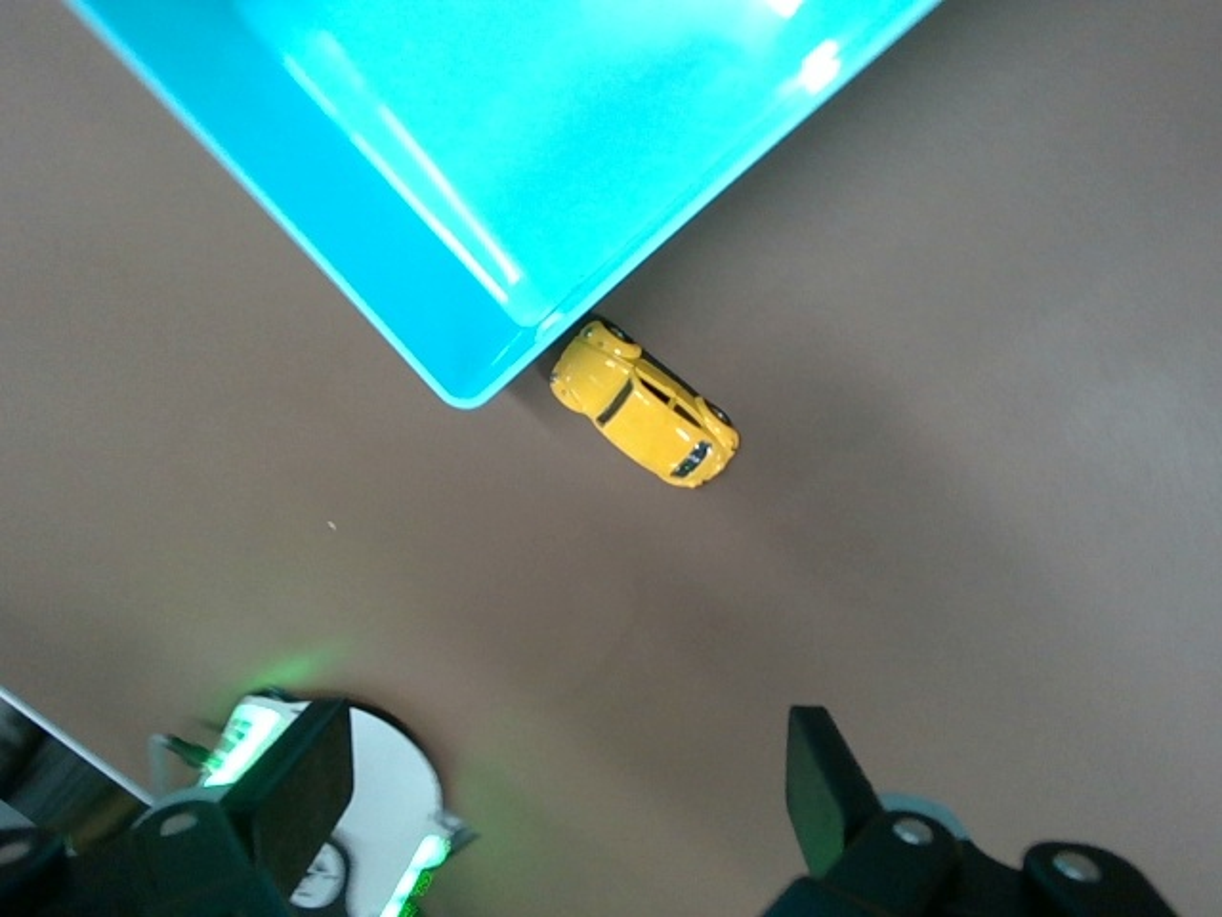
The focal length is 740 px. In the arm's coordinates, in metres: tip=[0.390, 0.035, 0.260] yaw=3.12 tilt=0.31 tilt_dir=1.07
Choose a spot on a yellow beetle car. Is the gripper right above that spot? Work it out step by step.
Yellow beetle car: pixel (676, 434)
Spot straight below the gripper: (661, 425)
Error right in the picture ≈ 0.008 m
Error up in the picture ≈ -0.005 m
Picture right, in the arm's axes = (cos(yaw), sin(yaw)) = (cos(3.12), sin(3.12)) = (-1.000, 0.022)
Picture up, in the arm's axes = (-sin(yaw), cos(yaw)) = (-0.022, -1.000)
Move = error right × picture right + error up × picture up = 0.008 × (-1.000, 0.022) + (-0.005) × (-0.022, -1.000) = (-0.008, 0.005) m
New position = tip + move = (0.390, 0.035) + (-0.008, 0.005) = (0.382, 0.040) m
Length of the move = √((-0.008)² + 0.005²) = 0.009 m
Lined up (within 0.02 m)? 0.009 < 0.02, so yes
